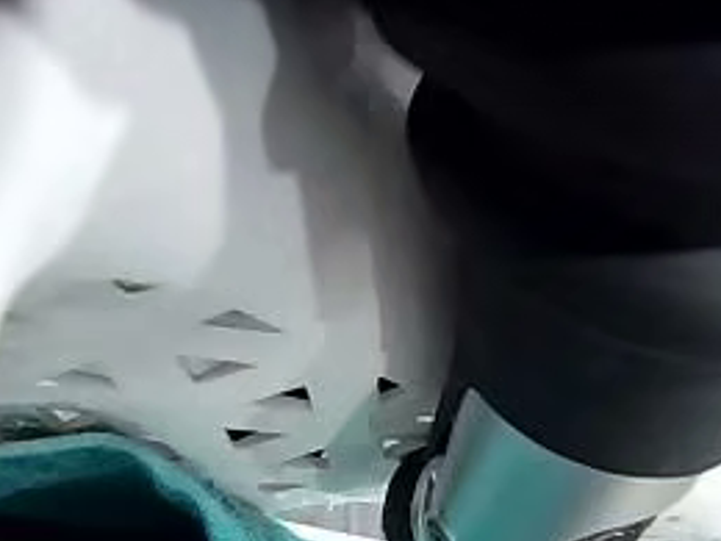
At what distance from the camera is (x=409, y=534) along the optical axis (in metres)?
0.109

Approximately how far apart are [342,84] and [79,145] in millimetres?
23

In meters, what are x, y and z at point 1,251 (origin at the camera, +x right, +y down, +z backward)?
(-0.028, -0.001, -0.064)

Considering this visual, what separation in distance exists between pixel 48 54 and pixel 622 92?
4.3 cm

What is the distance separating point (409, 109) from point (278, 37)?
13 millimetres

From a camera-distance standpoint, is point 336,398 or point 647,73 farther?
point 336,398

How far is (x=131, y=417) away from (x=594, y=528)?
0.053m

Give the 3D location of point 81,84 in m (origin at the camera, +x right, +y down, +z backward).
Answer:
(-0.023, -0.015, -0.068)

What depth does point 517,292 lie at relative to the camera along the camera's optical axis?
0.071 metres

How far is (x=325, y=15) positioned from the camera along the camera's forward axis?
0.237ft

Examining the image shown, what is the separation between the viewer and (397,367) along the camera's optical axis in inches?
3.48

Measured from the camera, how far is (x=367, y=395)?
0.296 feet

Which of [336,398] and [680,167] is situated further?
[336,398]

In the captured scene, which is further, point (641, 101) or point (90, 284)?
point (90, 284)

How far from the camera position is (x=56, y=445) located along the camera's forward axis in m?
0.088

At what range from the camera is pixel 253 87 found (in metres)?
0.074

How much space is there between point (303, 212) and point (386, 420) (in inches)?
1.08

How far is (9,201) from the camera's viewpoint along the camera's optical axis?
0.065 metres

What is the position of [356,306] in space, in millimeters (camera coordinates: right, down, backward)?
(-1, 4, -85)

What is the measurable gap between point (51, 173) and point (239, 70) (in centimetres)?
1.8

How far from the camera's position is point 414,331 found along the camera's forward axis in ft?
0.284
